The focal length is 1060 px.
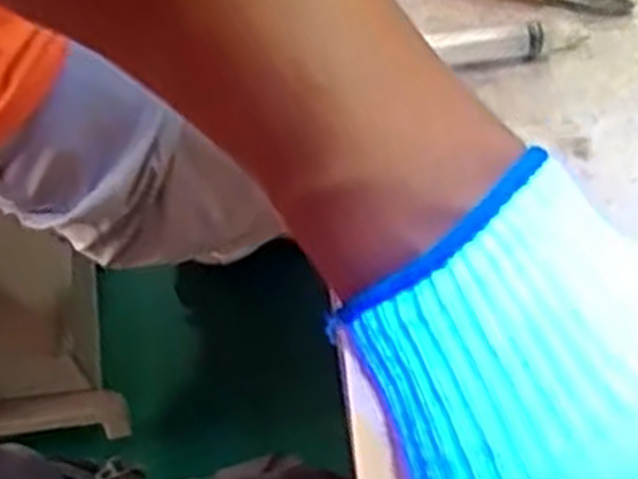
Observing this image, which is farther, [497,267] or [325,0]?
[325,0]

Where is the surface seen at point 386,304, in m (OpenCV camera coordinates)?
(0.015, 0.014, 0.236)

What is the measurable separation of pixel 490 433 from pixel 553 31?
0.515 metres

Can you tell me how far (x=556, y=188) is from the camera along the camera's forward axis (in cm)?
25.1

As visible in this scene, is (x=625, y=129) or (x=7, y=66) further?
(x=7, y=66)

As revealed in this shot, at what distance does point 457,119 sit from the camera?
0.836 feet

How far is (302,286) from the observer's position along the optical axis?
4.656 feet

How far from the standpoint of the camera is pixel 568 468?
0.225 m

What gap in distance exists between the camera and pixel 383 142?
24.6 cm

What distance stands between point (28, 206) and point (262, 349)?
56.6 centimetres

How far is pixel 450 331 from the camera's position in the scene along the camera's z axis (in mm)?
233

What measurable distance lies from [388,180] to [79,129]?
26.43 inches

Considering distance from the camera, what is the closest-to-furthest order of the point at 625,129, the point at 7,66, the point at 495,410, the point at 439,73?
the point at 495,410, the point at 439,73, the point at 625,129, the point at 7,66

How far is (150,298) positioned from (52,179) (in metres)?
0.567

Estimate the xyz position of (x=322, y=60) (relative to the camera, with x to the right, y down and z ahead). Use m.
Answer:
(0.001, -0.042, 0.254)

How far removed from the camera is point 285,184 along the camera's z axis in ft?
0.831

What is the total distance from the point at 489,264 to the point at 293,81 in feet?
0.211

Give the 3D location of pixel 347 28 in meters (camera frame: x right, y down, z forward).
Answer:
(0.007, -0.051, 0.261)

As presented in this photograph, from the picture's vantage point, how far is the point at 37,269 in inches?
50.32

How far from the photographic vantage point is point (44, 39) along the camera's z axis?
83.7 centimetres

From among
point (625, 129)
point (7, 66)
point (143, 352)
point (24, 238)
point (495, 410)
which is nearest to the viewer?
point (495, 410)

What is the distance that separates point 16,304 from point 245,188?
0.429 m

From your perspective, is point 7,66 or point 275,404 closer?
point 7,66
